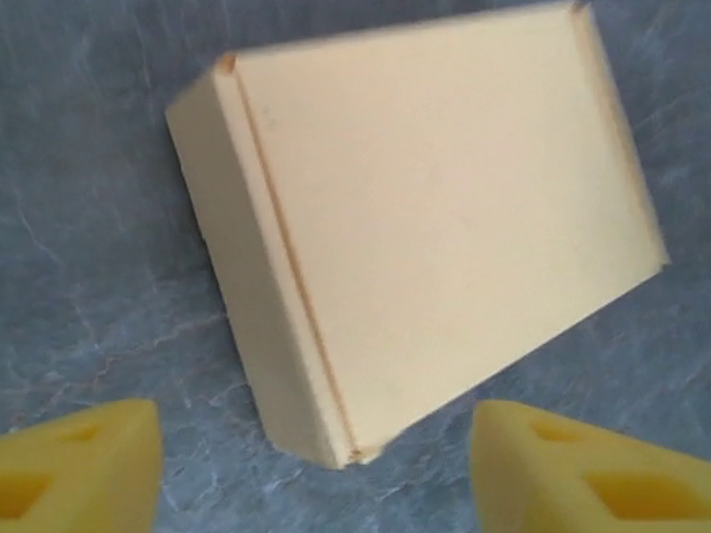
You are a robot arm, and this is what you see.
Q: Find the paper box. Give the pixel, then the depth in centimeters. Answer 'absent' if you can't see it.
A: <421, 232>, 17.5 centimeters
